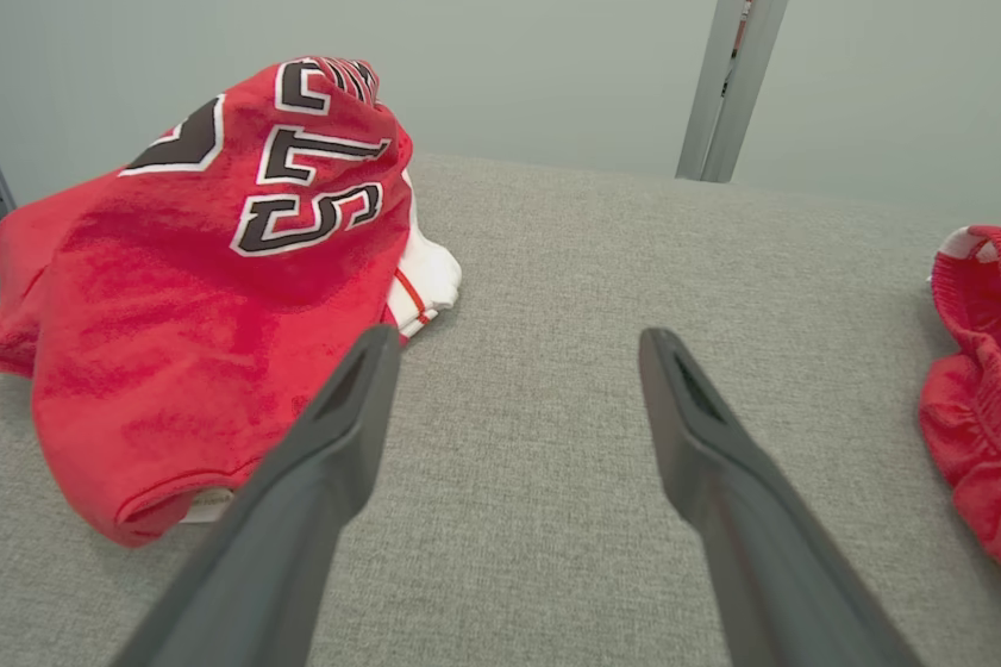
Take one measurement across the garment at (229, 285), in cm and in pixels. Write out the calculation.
Actual span ≈ 17.0 cm
Edges: (32, 405), (408, 178)
Span in the image = √((408 − 32)² + (405 − 178)²) = 439 px
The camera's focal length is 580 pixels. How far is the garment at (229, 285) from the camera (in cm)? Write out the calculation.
Distance from the camera = focal length × actual span ÷ span in the image = 580 × 17.0 ÷ 439 = 22.5 cm
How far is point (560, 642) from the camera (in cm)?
16.6
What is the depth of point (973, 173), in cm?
70.8
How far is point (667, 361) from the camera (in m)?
0.093
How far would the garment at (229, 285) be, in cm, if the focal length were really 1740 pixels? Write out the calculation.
Distance from the camera = focal length × actual span ÷ span in the image = 1740 × 17.0 ÷ 439 = 67.4 cm
